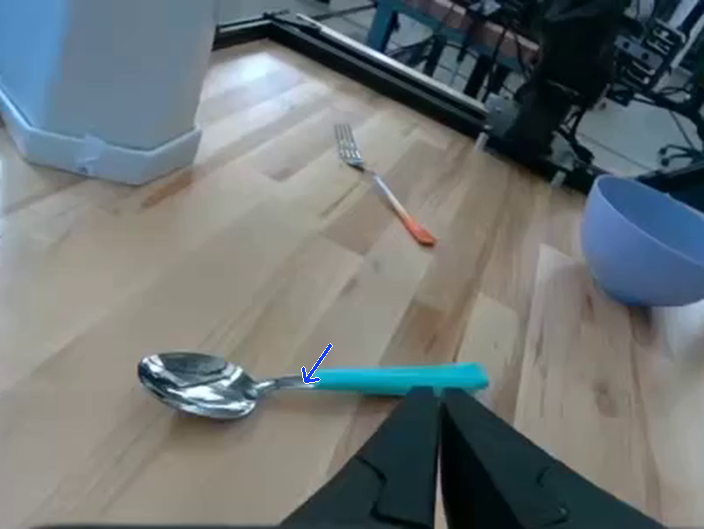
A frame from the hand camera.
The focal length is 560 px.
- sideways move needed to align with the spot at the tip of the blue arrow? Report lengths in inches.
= left 2.2
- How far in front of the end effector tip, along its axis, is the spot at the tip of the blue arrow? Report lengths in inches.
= 6.4
